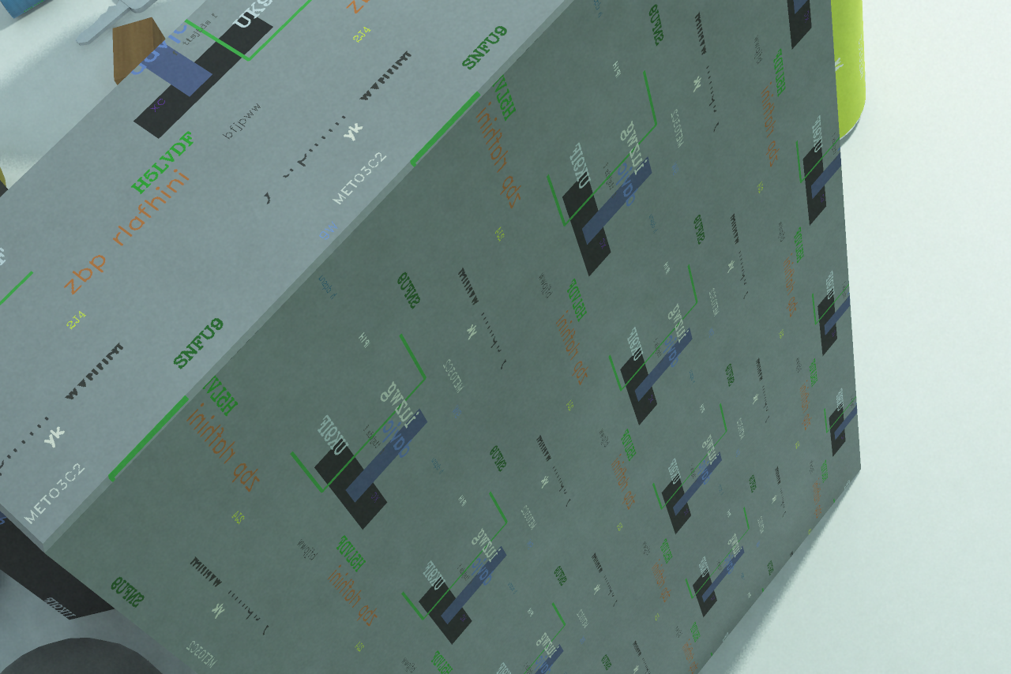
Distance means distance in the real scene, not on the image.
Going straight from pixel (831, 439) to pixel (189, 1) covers 37.7 centimeters.
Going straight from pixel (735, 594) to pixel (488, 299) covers 23.3 centimeters.
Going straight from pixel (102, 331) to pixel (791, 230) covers 18.4 centimeters.
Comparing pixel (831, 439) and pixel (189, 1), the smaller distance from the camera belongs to pixel (831, 439).
